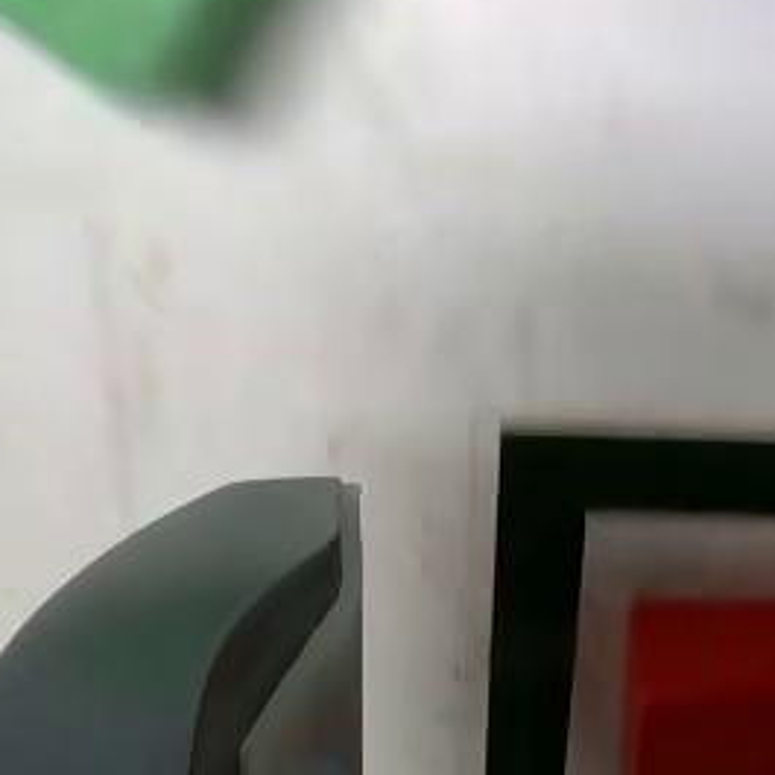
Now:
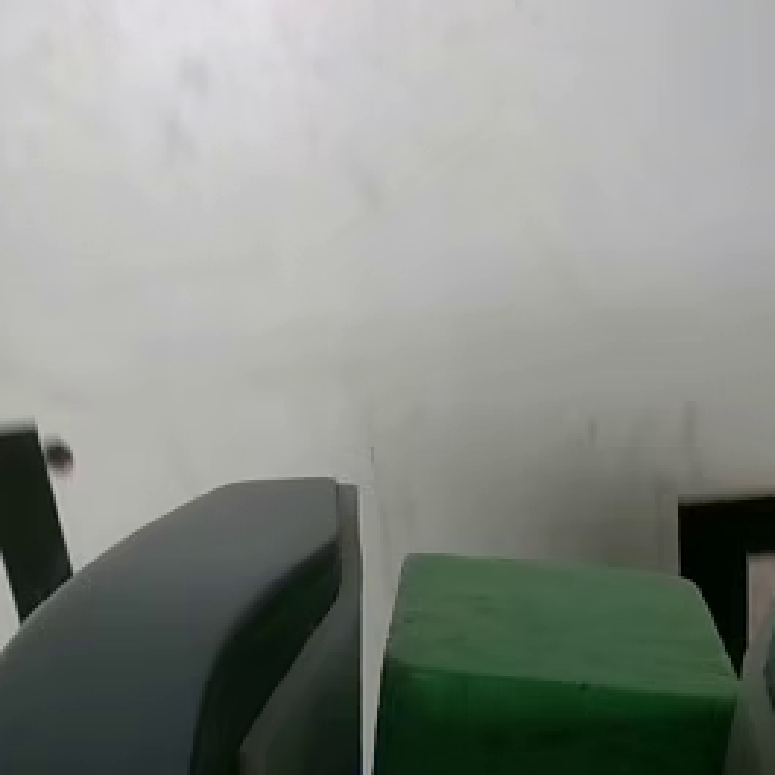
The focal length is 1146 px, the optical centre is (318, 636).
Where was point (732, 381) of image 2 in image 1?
[589, 270]
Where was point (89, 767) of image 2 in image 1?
on the gripper
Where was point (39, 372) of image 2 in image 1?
out of view
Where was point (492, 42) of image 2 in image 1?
out of view
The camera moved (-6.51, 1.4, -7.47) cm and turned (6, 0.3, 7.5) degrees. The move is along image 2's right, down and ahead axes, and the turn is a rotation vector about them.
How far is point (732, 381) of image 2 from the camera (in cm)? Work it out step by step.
Same point in image 1: (589, 270)
Lens distortion: small
Corrected for the turn = (589, 270) rotated by (-6, -0.3, -7.5) degrees = (534, 368)
Disparity in x = 534 - 732 = -198 px
Pixels from centre = 534 - 318 = 216 px
Depth = (focal length * move right - pixels from centre * move ahead) / disparity = (1146 * (-6.51) - 216 * (-7.47)) / (-198) = (-7460.46 - (-1613.52)) / (-198) = -5846.94 / (-198) = 29.5 cm
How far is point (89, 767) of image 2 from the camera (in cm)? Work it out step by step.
Same point in image 1: it moves with the camera, so can't triangulate
Estimated depth ~ 8.2 cm
